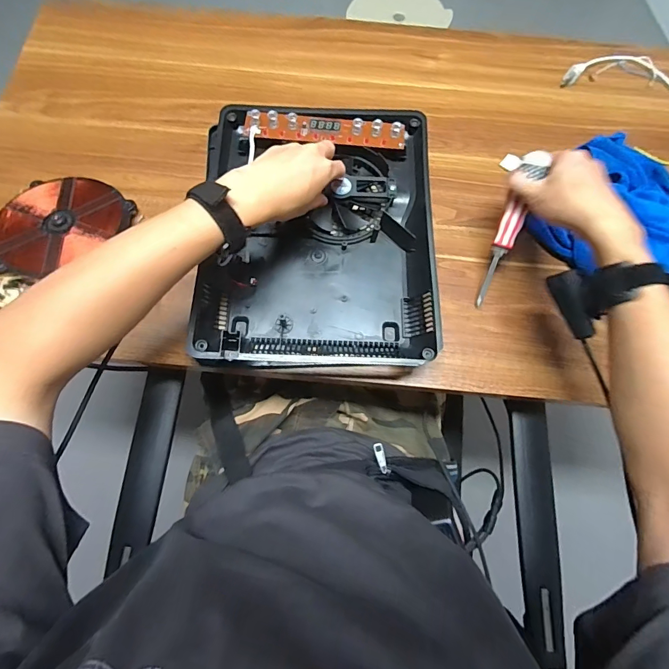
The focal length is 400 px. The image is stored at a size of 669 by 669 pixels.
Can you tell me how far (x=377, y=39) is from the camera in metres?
0.62

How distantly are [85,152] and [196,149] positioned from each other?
0.16 meters

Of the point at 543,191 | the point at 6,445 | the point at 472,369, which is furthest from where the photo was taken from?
the point at 472,369

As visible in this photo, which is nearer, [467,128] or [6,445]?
[6,445]

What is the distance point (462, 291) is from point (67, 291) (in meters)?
0.43

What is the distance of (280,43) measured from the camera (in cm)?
60.0

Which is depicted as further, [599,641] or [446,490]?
[446,490]

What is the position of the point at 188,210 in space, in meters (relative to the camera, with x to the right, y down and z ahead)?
(-0.126, -0.107, 0.329)

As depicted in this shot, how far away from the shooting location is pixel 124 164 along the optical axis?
0.53 m

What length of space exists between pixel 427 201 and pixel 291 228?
17.0cm

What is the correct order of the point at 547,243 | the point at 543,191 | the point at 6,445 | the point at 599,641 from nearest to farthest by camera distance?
the point at 6,445 < the point at 599,641 < the point at 543,191 < the point at 547,243

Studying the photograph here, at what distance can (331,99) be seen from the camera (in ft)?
1.88

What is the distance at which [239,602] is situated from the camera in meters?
0.28

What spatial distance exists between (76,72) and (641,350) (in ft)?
2.54

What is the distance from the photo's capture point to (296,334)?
0.47 m

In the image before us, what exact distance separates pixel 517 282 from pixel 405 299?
16.1 cm

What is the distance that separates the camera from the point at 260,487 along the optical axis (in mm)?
475

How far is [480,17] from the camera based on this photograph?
5.742ft

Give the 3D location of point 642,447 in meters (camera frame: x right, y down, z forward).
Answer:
(0.247, 0.089, 0.337)

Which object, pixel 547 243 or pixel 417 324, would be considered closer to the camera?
pixel 417 324

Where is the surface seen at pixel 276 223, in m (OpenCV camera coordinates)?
(-0.074, -0.142, 0.492)

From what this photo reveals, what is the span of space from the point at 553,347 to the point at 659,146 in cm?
39.4

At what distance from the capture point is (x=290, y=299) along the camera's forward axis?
0.48 m
